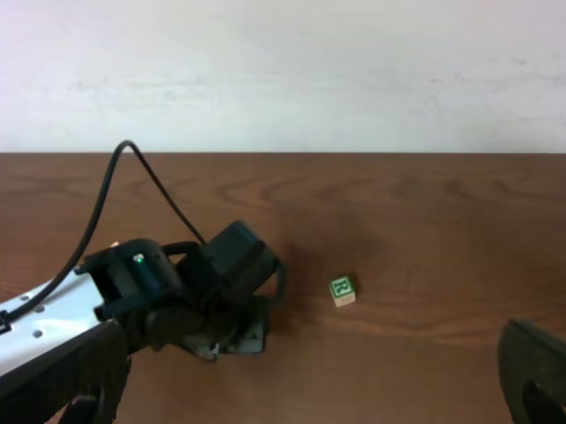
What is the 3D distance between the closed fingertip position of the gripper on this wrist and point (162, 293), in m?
0.238

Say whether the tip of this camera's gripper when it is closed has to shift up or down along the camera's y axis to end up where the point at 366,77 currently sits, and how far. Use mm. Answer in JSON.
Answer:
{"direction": "up", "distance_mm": 262}

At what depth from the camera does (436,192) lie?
0.640 metres

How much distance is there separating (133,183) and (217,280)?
0.538m

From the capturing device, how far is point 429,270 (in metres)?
0.562

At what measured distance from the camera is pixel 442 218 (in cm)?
60.9

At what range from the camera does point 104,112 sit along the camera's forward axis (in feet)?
2.812

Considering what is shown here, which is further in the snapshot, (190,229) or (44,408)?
(190,229)

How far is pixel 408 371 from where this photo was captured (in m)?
0.490

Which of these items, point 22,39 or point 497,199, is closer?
point 497,199

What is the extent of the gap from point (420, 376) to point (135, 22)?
71.5 centimetres

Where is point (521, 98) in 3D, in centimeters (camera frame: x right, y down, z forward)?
(38.7, -18.5, 59.2)

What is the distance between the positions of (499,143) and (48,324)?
0.705 metres

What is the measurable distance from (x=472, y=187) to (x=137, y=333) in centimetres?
56.0

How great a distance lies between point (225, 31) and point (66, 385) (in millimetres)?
655

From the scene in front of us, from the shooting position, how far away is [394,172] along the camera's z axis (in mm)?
686

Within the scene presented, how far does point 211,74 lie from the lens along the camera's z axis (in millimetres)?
710

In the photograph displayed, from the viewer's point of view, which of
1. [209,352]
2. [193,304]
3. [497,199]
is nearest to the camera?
[193,304]

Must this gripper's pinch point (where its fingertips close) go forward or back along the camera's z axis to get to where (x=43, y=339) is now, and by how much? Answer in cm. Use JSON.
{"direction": "forward", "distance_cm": 17.2}

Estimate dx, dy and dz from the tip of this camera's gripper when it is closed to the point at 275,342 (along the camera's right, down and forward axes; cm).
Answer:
(-1.6, 15.3, 45.9)

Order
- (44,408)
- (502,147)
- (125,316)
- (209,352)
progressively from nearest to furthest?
(44,408)
(125,316)
(209,352)
(502,147)

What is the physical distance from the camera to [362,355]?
0.515 meters

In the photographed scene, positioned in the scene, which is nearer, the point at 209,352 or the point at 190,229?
the point at 209,352

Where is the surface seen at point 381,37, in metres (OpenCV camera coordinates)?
(0.152, -0.270, 0.578)

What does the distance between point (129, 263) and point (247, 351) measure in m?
0.194

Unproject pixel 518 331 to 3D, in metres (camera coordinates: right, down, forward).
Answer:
(0.053, 0.027, 0.082)

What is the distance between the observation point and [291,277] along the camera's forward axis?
60.7 centimetres
